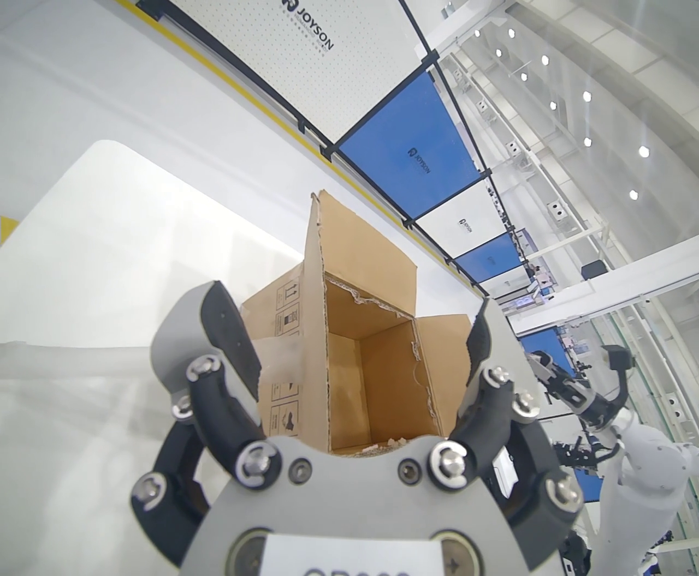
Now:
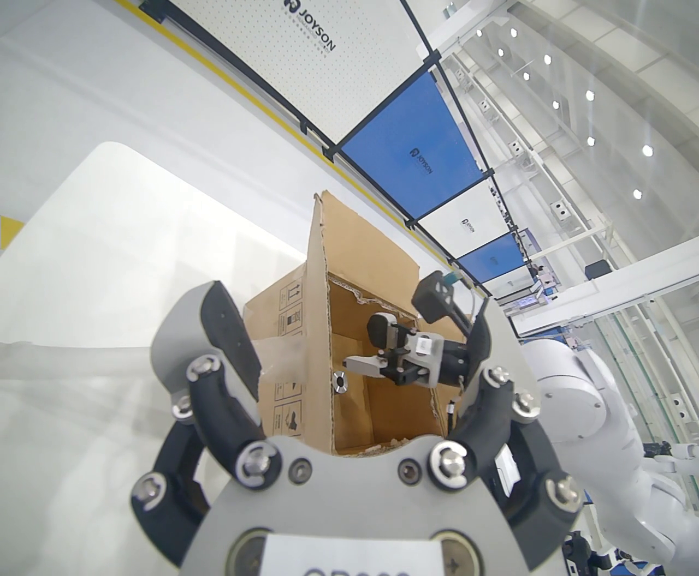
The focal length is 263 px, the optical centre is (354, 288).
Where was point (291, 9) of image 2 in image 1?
[289, 7]
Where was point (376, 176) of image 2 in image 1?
[374, 176]
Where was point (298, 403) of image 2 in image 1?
[295, 404]
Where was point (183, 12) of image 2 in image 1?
[180, 10]
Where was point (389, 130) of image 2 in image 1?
[386, 129]
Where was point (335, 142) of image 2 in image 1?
[333, 141]
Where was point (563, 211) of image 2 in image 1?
[560, 212]
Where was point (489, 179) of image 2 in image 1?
[486, 179]
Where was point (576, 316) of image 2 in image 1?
[572, 315]
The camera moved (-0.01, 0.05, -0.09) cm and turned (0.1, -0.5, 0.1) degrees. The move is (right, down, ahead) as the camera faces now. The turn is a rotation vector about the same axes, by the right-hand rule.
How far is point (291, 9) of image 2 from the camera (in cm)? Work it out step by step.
Match in image 1: (289, 7)
Lens distortion: too large to triangulate
Depth: about 154.6 cm
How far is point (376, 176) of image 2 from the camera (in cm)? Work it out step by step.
Match in image 1: (374, 176)
Lens distortion: small
With the camera's turn undone = (374, 176) rotated by (-0.1, 0.5, -0.1) degrees = (376, 176)
Parallax in x = 376 - 376 = 0 px, too small to triangulate
Depth: about 268.1 cm
